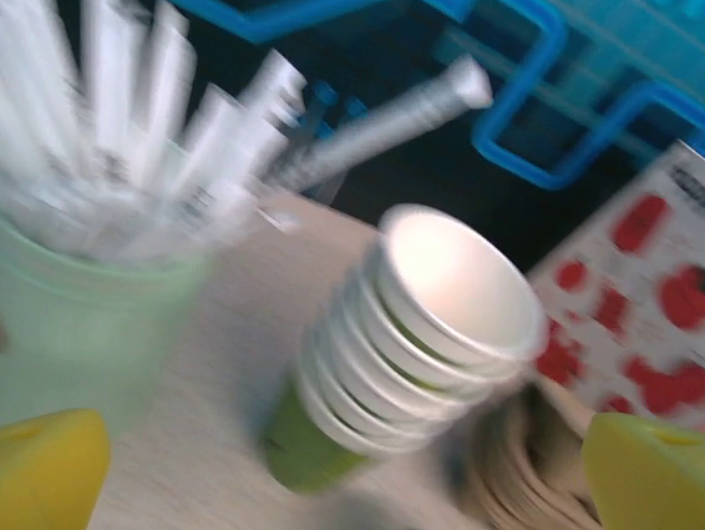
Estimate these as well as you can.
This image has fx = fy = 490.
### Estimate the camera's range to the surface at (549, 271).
It's 21.3 inches away.

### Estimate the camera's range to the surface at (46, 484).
It's 3.0 inches away.

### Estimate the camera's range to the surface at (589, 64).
It's 19.2 inches away.

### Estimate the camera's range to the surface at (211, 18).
It's 17.6 inches away.

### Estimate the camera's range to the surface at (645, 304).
It's 17.4 inches away.

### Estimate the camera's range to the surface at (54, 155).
It's 8.6 inches away.

